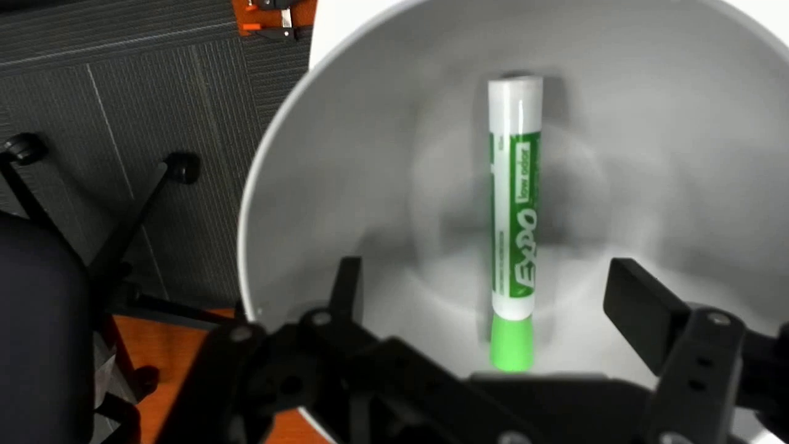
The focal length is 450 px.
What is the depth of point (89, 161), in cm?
103.2
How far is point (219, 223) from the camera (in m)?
1.034
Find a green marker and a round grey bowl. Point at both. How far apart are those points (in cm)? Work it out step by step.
Green marker: at (516, 91), depth ≈ 14.7 cm
Round grey bowl: at (664, 177), depth ≈ 16.8 cm
Difference in the image plane ≈ 6.6 cm
Depth difference = 16.8 - 14.7 = 2.1 cm
Straight-line distance = √(difference in the image plane² + depth difference²) = √(6.6² + 2.1²) = 6.9 cm
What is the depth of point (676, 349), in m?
0.095
